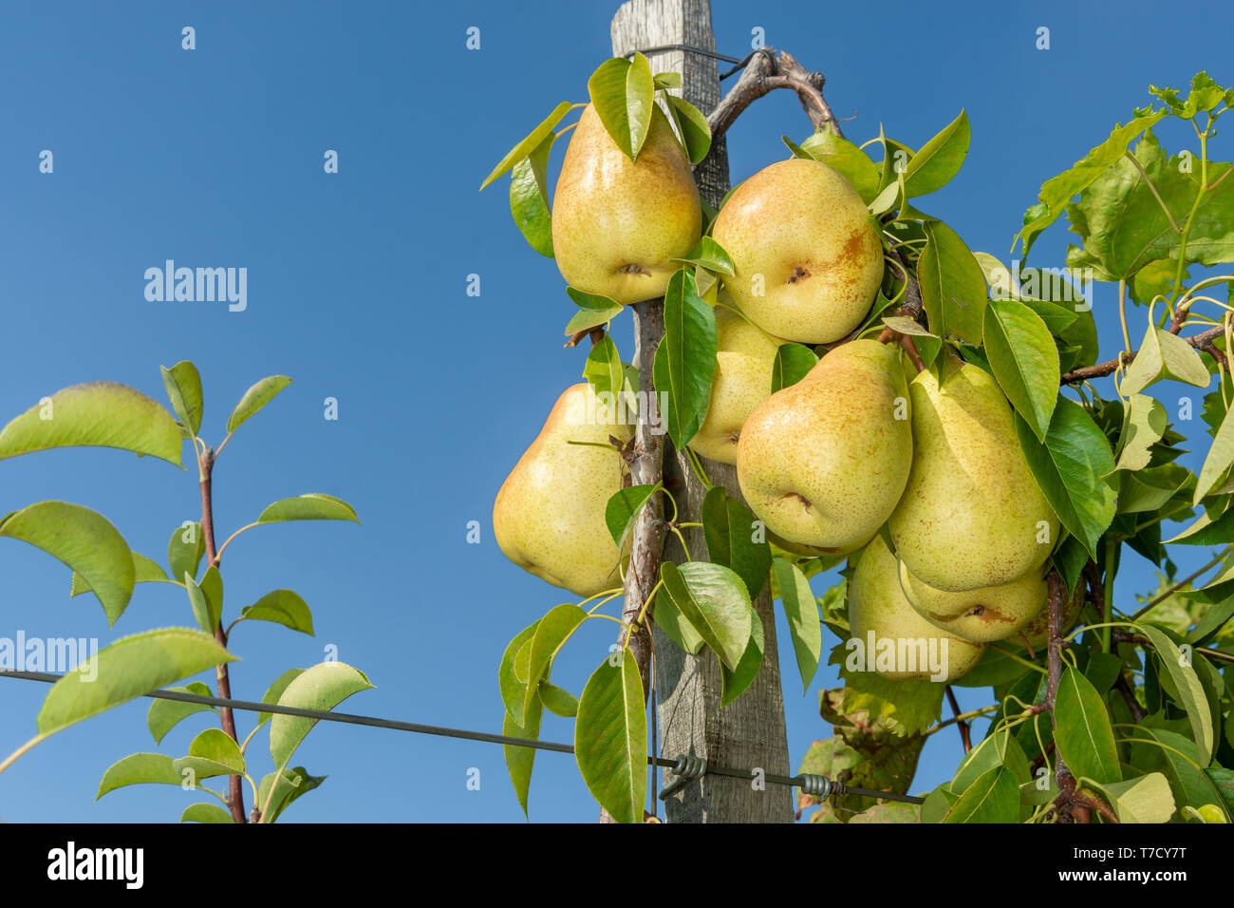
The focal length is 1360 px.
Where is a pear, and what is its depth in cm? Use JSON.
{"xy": [969, 491], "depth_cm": 62.0}
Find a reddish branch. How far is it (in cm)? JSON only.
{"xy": [220, 633], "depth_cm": 63.8}
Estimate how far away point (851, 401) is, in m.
0.608
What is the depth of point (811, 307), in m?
0.668
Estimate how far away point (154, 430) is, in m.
0.500
